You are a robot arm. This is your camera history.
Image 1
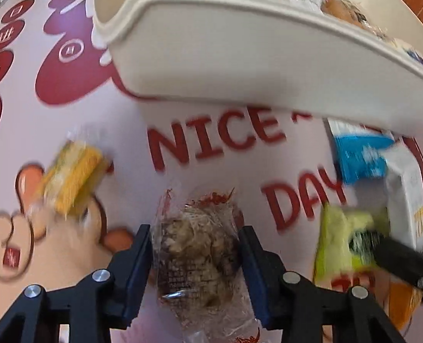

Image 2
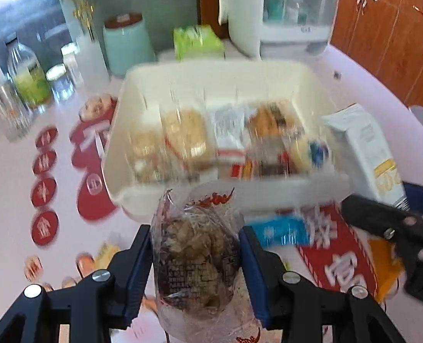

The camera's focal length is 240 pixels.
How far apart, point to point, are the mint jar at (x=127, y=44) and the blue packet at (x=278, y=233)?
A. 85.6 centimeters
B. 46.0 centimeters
B.
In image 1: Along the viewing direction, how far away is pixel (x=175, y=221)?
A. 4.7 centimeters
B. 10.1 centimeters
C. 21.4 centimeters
B.
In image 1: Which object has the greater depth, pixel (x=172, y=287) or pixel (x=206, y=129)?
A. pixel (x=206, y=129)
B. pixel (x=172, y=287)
A.
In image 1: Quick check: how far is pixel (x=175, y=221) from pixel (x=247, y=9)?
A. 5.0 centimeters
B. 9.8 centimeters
B.
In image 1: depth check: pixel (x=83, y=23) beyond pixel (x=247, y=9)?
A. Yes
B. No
A.
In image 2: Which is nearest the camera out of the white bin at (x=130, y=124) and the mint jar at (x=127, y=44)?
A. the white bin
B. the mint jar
A.
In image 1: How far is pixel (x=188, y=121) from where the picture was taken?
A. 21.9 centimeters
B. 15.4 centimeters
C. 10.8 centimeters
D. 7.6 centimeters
B.
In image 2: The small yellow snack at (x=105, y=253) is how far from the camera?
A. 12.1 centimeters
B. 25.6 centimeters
B.
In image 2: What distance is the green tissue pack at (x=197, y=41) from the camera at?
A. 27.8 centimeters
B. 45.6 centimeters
B.
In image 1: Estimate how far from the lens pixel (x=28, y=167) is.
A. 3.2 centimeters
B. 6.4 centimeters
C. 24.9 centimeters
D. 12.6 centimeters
D.
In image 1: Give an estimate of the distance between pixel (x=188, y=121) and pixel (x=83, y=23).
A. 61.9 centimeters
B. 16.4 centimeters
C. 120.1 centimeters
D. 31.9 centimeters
B.
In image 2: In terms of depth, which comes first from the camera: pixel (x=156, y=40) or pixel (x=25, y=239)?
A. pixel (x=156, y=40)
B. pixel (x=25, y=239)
B.
